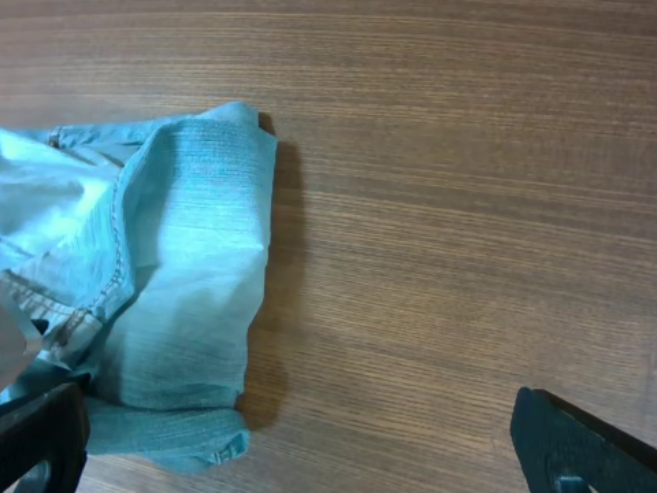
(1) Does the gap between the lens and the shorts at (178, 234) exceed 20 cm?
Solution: Yes
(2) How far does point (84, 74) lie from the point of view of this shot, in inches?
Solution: 14.2 in
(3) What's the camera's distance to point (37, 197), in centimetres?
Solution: 31.6 cm
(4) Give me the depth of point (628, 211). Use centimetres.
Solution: 27.1 cm
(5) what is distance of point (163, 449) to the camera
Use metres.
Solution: 0.252 m
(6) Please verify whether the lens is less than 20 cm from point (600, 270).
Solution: No
